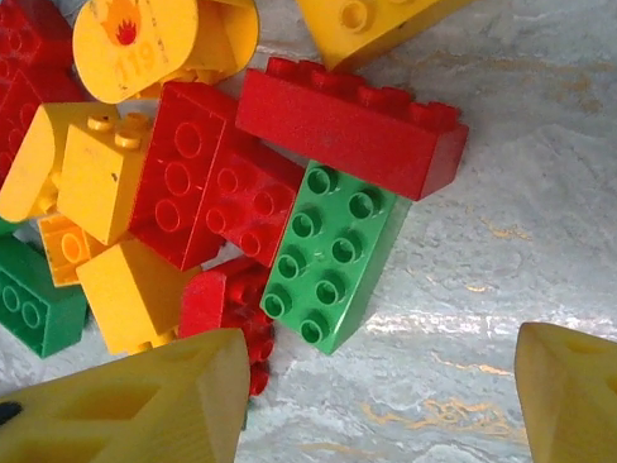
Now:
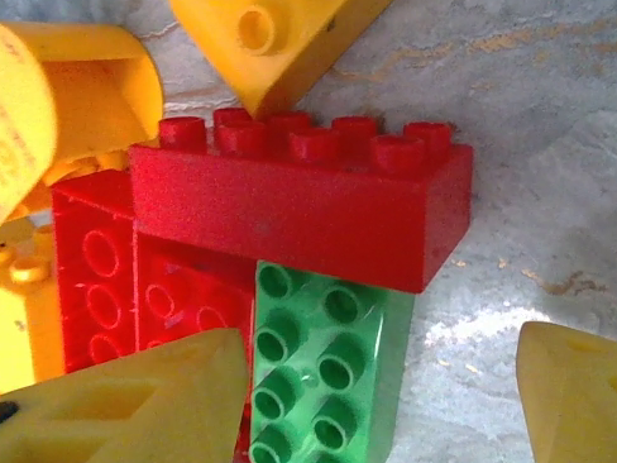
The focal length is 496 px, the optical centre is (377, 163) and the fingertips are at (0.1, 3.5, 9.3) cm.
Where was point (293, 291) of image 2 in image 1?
[329, 191]
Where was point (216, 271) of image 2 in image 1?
[271, 170]
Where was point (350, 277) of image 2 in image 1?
[376, 183]
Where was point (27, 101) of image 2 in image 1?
[176, 20]
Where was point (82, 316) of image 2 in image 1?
[158, 183]
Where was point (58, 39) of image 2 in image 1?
out of view
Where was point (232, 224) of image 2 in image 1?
[305, 134]
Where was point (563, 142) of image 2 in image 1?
[527, 138]
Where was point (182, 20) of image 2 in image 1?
out of view
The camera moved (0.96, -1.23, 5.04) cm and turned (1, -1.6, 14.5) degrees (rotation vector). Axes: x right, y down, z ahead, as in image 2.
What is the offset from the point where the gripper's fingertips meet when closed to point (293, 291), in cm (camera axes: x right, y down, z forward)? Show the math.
Same point in image 1: (329, 191)
Lens distortion: small
With the camera's turn undone = (329, 191) rotated by (-1, 1.6, -14.5) degrees = (352, 209)
Parallax in y = 209 - 291 = -82 px
Pixels from centre = 209 - 163 = 46 px
Depth = (focal length * move down - pixels from centre * move ahead) / parallax = (496 * (-1.23) - 46 * 5.04) / (-82) = (-610.08 - 231.84) / (-82) = -841.92 / (-82) = 10.3 cm
Right of the camera = (x - centre x) * depth / focal length = (293 - 377) * 10.3 / 496 = -1.7 cm
Down from the camera = (y - centre y) * depth / focal length = (291 - 163) * 10.3 / 496 = 2.7 cm
Offset = (right, down, depth) - fingertips = (-1.7, 2.7, 10.3) - (0.1, 3.5, 9.3) = (-1.8, -0.8, 1.0) cm
Is that point where the fingertips would close? maybe
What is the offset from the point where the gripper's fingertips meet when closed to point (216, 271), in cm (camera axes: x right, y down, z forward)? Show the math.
Same point in image 1: (271, 170)
Lens distortion: small
With the camera's turn undone = (271, 170) rotated by (-1, 1.6, -14.5) degrees = (291, 203)
Parallax in x = 291 - 216 = 75 px
Pixels from centre = 291 - 377 = -86 px
Depth = (focal length * move right - pixels from centre * move ahead) / parallax = (496 * 0.96 - (-86) * 5.04) / 75 = (476.16 - (-433.44)) / 75 = 909.6 / 75 = 12.1 cm
Right of the camera = (x - centre x) * depth / focal length = (216 - 377) * 12.1 / 496 = -3.9 cm
Down from the camera = (y - centre y) * depth / focal length = (271 - 163) * 12.1 / 496 = 2.6 cm
Offset = (right, down, depth) - fingertips = (-3.9, 2.6, 12.1) - (0.1, 3.5, 9.3) = (-4.0, -0.9, 2.8) cm
Is that point where the fingertips would close? no
